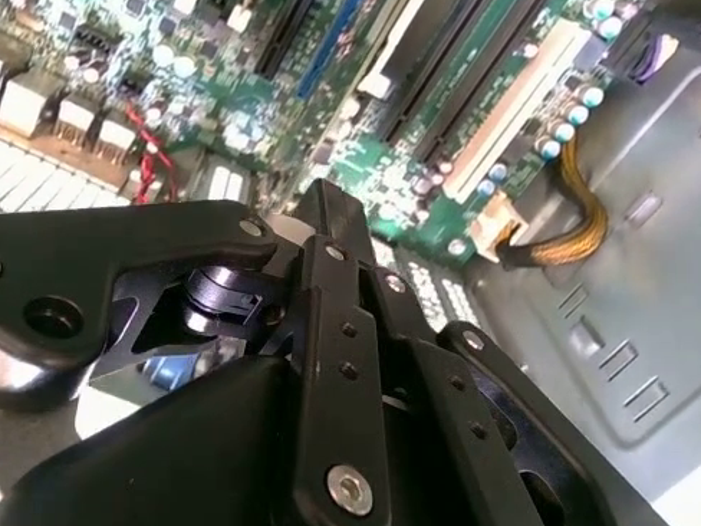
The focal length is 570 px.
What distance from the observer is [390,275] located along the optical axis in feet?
0.42

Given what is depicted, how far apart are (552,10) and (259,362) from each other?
21.2 cm

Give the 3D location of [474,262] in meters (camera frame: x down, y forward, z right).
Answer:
(-0.001, 0.293, 0.062)

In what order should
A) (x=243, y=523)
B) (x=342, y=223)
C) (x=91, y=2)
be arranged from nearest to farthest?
(x=243, y=523), (x=342, y=223), (x=91, y=2)

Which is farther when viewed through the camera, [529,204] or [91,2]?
[529,204]

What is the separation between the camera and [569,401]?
213 mm

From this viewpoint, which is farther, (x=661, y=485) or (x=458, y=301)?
(x=458, y=301)

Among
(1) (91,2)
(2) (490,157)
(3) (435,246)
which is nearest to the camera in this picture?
(1) (91,2)

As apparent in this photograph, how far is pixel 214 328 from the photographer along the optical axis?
0.11 metres

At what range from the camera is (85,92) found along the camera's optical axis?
0.23 meters

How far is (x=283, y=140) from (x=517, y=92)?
0.330ft

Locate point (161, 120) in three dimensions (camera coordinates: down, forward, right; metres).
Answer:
(-0.063, 0.240, -0.083)

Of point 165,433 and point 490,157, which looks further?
point 490,157

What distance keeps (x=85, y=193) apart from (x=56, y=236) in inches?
5.70

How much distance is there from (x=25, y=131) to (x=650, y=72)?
0.24 m

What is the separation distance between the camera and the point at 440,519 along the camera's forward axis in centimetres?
7.5

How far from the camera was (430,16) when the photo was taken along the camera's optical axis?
22.9 centimetres

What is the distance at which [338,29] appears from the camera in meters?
0.23

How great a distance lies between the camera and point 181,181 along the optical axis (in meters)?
0.24

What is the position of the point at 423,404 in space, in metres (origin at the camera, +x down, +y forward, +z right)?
(0.022, 0.089, 0.011)

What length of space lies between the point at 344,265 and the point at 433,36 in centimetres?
15.4

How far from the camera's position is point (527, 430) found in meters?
0.10

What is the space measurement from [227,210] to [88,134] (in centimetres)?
15.0
